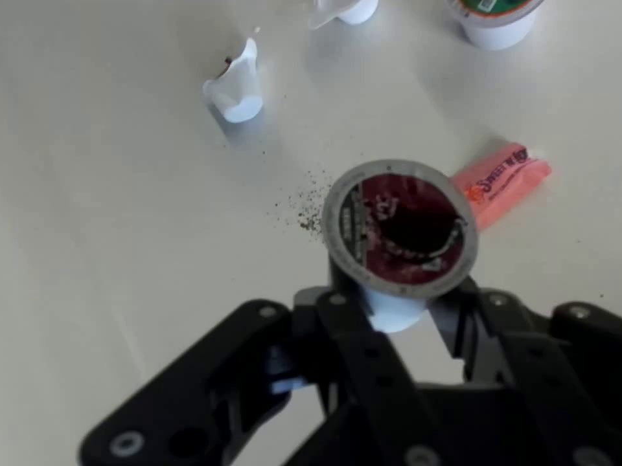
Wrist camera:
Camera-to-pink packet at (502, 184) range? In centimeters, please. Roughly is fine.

25 cm

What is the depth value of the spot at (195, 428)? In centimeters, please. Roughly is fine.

8 cm

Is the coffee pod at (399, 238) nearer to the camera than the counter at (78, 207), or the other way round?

the coffee pod

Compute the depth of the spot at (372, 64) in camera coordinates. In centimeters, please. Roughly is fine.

29 cm

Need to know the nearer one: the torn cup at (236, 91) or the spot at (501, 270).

the spot at (501, 270)

